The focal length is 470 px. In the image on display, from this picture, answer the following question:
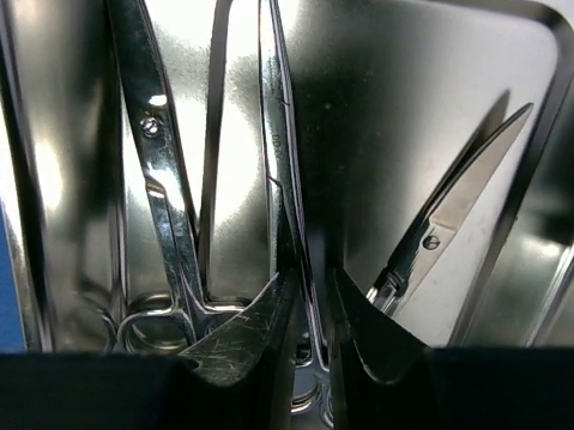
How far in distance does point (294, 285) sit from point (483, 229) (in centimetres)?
6.1

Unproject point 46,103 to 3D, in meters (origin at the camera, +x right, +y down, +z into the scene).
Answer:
(-0.049, -0.023, 0.097)

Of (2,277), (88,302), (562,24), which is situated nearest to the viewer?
(562,24)

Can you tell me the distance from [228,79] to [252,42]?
0.038 ft

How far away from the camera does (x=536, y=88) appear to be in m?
0.120

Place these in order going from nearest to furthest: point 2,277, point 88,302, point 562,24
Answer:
point 562,24 → point 88,302 → point 2,277

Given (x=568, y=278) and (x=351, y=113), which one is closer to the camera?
(x=351, y=113)

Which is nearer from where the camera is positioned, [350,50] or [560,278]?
[350,50]

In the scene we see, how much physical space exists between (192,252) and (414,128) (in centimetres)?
7.5

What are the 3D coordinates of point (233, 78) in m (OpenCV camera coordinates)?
(-0.014, -0.035, 0.121)

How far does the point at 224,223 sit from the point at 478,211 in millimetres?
76

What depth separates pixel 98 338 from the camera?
0.148 metres

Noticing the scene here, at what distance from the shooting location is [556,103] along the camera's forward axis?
12.2 centimetres

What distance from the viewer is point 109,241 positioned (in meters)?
0.140

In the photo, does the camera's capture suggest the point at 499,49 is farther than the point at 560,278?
No

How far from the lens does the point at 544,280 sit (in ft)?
0.494

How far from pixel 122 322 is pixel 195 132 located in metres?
0.071

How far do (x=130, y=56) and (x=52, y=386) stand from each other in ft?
0.336

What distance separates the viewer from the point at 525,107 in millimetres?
123

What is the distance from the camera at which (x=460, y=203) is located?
13.7 centimetres

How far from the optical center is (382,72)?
0.120 metres

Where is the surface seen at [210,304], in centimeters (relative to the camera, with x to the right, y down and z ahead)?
(-2.5, 3.0, 15.8)

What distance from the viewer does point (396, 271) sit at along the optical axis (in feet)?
0.489
